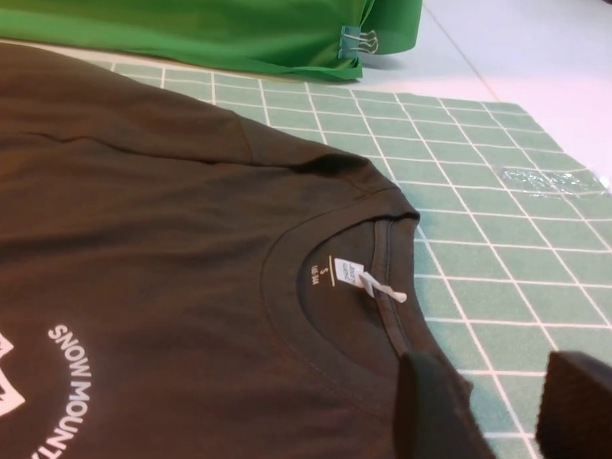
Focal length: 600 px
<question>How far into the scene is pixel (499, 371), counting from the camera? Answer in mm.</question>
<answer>Approx. 328 millimetres.</answer>
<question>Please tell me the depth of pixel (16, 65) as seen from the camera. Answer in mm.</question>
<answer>Approx. 498 millimetres.</answer>
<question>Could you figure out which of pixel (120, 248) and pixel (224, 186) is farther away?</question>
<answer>Pixel (224, 186).</answer>
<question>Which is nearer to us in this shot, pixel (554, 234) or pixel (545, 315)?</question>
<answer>Pixel (545, 315).</answer>
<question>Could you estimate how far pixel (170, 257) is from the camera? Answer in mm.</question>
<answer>Approx. 356 millimetres.</answer>
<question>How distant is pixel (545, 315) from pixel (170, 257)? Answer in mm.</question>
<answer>Approx. 231 millimetres.</answer>
